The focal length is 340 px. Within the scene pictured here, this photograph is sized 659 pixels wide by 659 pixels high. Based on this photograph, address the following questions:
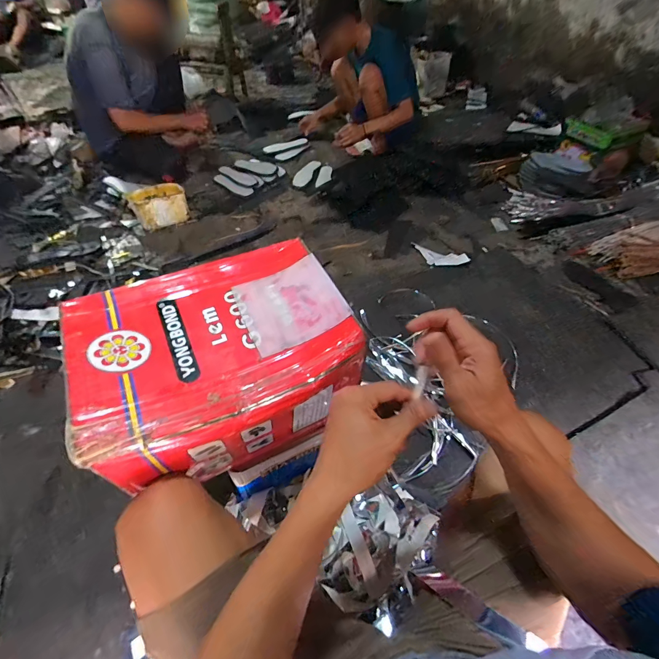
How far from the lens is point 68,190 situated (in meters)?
1.503

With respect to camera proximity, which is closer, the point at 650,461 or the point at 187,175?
the point at 650,461

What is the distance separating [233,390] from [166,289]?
0.194 meters

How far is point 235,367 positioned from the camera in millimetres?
435

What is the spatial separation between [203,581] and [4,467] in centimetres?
69.8

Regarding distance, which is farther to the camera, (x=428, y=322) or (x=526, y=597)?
(x=526, y=597)

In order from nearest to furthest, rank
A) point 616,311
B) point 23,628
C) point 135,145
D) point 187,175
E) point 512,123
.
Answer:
1. point 23,628
2. point 616,311
3. point 135,145
4. point 187,175
5. point 512,123

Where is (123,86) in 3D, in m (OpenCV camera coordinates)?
(-0.888, -1.050, 1.469)

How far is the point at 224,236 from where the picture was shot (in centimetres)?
139.5

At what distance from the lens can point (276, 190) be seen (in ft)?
5.254

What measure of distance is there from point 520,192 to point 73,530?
1876mm

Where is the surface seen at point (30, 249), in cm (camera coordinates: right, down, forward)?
(-108.4, -28.8, 123.2)

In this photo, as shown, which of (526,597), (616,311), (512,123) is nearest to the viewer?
(526,597)

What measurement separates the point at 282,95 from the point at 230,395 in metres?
2.705

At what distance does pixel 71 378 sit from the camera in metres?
0.377

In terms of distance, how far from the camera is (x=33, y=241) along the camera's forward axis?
1.261 m

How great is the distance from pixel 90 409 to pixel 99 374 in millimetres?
46

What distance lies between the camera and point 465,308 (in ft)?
3.901

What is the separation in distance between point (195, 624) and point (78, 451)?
0.712ft

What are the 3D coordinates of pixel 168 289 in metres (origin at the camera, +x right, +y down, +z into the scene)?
(-0.234, -0.058, 0.493)

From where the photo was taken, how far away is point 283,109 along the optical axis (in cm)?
220.2

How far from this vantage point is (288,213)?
1.480 m

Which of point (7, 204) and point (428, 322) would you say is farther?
point (7, 204)
